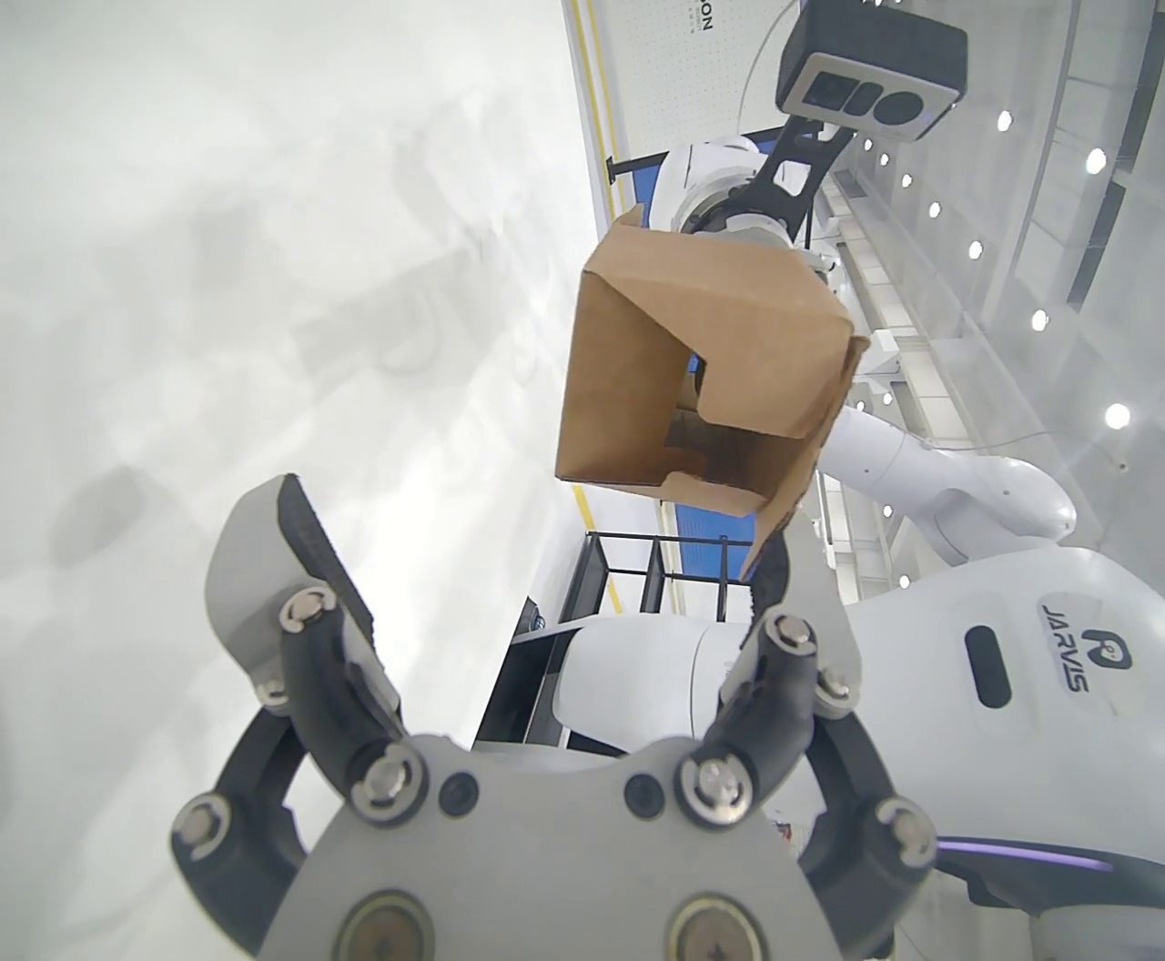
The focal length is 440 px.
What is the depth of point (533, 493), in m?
0.470
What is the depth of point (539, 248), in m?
0.447
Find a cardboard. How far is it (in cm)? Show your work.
Position in the image: (661, 298)
Opposite edges: (573, 328), (827, 434)
Size in pixels = √((827 − 573)² + (434 − 328)²) = 275 px
True size ≈ 8.2 cm
Distance from the camera = focal length × true size / size in pixels = 440 × 8.2 / 275 = 13.1 cm
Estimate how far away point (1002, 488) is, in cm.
45.2
